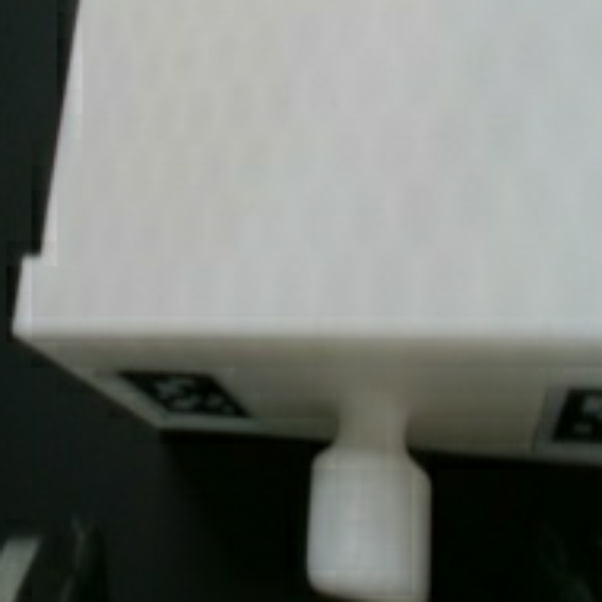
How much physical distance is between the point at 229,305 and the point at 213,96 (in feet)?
0.06

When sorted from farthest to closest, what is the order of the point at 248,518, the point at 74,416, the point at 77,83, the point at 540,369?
the point at 74,416
the point at 248,518
the point at 77,83
the point at 540,369

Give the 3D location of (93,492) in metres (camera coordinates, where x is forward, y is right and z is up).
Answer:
(0.122, -0.051, -0.027)

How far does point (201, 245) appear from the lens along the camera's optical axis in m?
0.07

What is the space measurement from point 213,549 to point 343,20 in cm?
7.0

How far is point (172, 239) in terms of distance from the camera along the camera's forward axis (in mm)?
74

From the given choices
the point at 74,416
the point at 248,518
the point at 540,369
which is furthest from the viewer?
the point at 74,416

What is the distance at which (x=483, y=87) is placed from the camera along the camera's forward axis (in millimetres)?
63

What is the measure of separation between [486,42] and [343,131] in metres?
0.02

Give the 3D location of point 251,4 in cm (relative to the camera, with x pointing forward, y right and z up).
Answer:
(7.6, -0.7, 2.5)

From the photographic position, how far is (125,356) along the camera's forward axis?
80 millimetres

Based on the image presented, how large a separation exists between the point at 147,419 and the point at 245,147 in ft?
0.19

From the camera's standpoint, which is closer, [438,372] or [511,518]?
[438,372]

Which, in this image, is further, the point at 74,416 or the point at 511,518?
the point at 74,416

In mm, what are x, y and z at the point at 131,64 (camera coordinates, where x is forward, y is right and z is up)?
(82, -28, 22)

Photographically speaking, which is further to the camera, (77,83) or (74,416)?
(74,416)

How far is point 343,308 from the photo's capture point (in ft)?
0.21

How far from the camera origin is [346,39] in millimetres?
70

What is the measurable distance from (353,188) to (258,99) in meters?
0.02

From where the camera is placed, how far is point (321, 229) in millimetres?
66

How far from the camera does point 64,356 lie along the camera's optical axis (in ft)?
0.27

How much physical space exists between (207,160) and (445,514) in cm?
5.7

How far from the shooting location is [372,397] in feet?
0.25
